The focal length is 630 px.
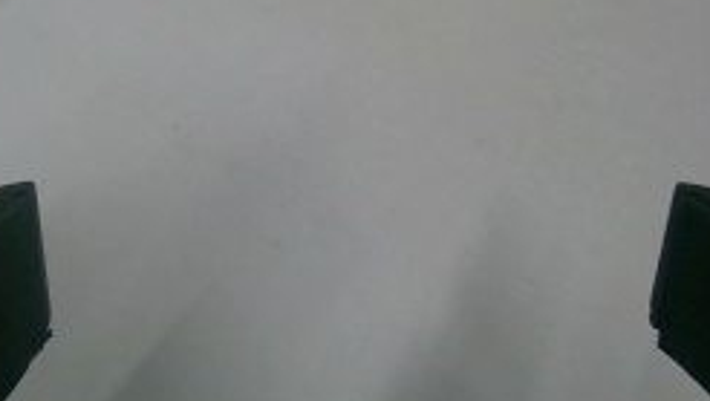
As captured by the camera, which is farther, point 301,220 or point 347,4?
point 347,4

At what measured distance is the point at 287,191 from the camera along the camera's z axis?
0.147 m

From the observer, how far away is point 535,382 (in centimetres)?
13.5

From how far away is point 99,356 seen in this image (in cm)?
11.7

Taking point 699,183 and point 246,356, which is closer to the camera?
point 246,356

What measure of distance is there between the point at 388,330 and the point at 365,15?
98 millimetres

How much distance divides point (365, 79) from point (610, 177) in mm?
69

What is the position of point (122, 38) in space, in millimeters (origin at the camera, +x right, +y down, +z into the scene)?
(-63, -44, 163)

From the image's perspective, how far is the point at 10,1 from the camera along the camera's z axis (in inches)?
6.36

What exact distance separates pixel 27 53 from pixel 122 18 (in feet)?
0.090

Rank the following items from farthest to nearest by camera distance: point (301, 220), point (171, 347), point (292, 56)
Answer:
point (292, 56) → point (301, 220) → point (171, 347)

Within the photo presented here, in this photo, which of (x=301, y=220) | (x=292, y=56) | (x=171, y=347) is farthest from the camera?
(x=292, y=56)

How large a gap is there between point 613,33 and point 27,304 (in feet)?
0.628

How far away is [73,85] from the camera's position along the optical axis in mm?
151

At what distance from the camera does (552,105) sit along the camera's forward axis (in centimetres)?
18.1

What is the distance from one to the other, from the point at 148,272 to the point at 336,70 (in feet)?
0.252

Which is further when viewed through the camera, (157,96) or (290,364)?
(157,96)

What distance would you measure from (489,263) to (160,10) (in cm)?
11.2

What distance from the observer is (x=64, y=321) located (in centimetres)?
11.9

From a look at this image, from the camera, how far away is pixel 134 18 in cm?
16.8

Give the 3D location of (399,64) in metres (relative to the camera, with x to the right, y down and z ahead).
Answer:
(0.012, -0.039, 0.178)

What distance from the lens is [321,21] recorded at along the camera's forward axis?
0.596ft

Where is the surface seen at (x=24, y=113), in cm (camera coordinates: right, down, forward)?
(-8.0, -2.1, 14.3)
